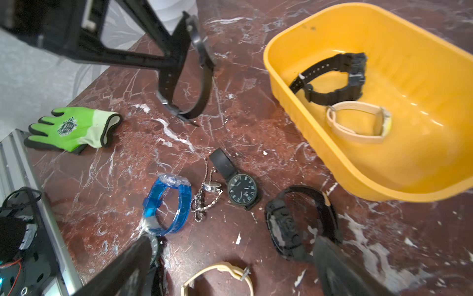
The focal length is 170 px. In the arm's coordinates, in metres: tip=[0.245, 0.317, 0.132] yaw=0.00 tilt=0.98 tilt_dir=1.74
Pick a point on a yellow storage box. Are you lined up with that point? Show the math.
Yellow storage box: at (419, 71)
Where the gripper would land if lowered vertically: (257, 245)
Error right in the image ≈ 0.213 m
Error up in the image ≈ 0.174 m
Image right, in the arm's axes = (cos(yaw), sin(yaw)) = (cos(0.00), sin(0.00)) = (1.000, 0.000)
Image up, in the arm's axes = (-sin(yaw), cos(yaw)) = (0.000, 1.000)
Move = error right × image right + error up × image up = 0.213 × (1.000, 0.000) + 0.174 × (0.000, 1.000) = (0.213, 0.174) m
New position = tip + move = (0.245, 0.317) + (0.213, 0.174) = (0.458, 0.491) m
Length of the move = √(0.213² + 0.174²) = 0.275 m
Lined up (within 0.02 m)? 0.275 ≥ 0.02, so no
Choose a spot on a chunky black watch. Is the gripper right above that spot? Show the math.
Chunky black watch: at (350, 63)
Where the gripper would land if lowered vertically: (257, 245)
Error right in the image ≈ 0.138 m
Error up in the image ≈ 0.191 m
Image right, in the arm's axes = (cos(yaw), sin(yaw)) = (cos(0.00), sin(0.00)) = (1.000, 0.000)
Image up, in the arm's axes = (-sin(yaw), cos(yaw)) = (0.000, 1.000)
Move = error right × image right + error up × image up = 0.138 × (1.000, 0.000) + 0.191 × (0.000, 1.000) = (0.138, 0.191) m
New position = tip + move = (0.245, 0.317) + (0.138, 0.191) = (0.383, 0.508) m
Length of the move = √(0.138² + 0.191²) = 0.236 m
Lined up (within 0.02 m)? 0.236 ≥ 0.02, so no
